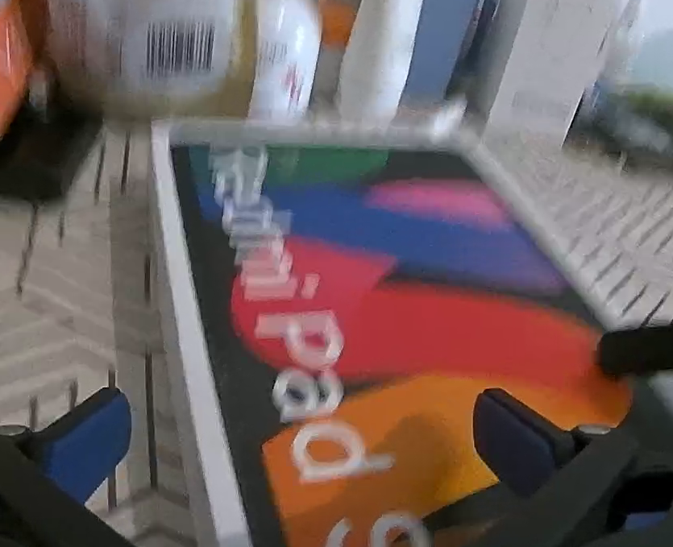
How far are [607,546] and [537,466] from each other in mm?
46

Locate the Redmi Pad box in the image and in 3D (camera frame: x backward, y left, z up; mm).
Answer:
[373, 273], at (-219, -14, 0)

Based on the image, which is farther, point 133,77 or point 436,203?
point 133,77

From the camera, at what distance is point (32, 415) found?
18.4cm

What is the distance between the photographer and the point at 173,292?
19.0 cm

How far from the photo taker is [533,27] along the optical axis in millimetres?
405

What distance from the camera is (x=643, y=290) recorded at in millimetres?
331

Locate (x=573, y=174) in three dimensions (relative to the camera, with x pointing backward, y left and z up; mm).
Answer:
(-437, -185, 76)

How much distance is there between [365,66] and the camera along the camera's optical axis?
1.275 ft

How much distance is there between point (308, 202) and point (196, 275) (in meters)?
0.066

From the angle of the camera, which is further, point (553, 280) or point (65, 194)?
point (65, 194)

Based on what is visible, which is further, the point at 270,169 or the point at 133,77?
the point at 133,77

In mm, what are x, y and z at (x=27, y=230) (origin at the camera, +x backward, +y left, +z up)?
(-253, 143, 19)

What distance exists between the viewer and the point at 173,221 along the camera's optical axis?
218 millimetres

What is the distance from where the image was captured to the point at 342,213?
24.4 cm

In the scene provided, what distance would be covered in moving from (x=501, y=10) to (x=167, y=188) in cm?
33.9

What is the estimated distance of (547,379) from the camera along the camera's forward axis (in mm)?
195
